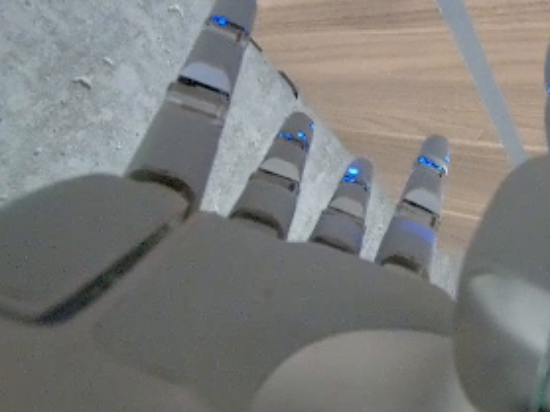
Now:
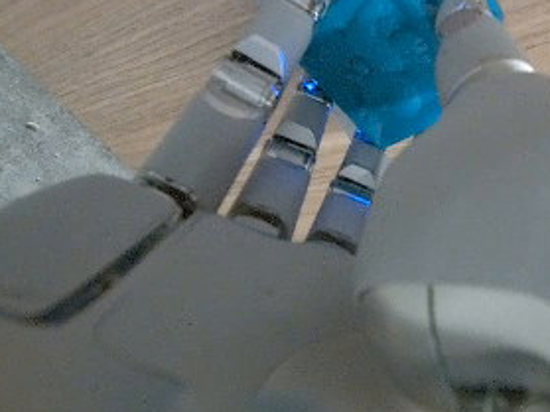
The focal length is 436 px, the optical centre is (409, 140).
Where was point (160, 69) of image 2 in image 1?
out of view
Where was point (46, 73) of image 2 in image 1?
out of view
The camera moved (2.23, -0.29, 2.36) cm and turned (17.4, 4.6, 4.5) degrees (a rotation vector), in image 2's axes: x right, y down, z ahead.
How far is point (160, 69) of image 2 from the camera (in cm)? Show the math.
Match in image 1: out of view, so can't triangulate
Depth by eye ≈ 26.5 cm
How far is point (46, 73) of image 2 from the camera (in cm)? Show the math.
Match in image 1: out of view, so can't triangulate
Depth by eye ≈ 29.9 cm
